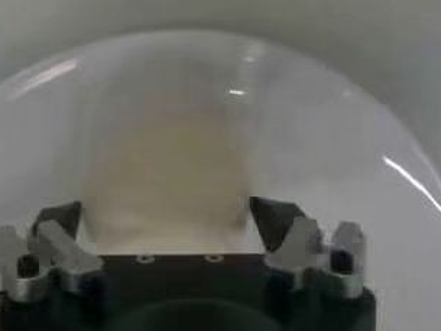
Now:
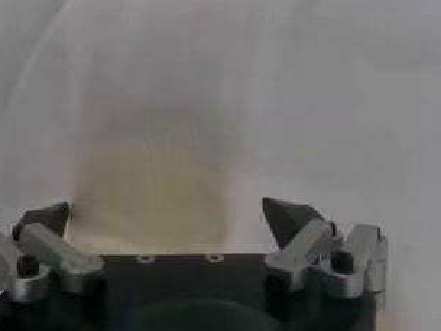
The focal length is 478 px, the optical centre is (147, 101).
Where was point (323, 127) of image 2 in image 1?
hidden
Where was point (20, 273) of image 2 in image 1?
on the gripper
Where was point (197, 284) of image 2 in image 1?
on the gripper
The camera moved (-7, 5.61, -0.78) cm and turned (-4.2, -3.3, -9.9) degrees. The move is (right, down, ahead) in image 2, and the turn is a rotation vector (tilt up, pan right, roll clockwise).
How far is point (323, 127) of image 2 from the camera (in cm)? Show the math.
In image 1: hidden, so can't triangulate
Estimated depth ~ 25.3 cm
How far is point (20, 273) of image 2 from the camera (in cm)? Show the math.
In image 1: it moves with the camera, so can't triangulate
Estimated depth ~ 14.6 cm
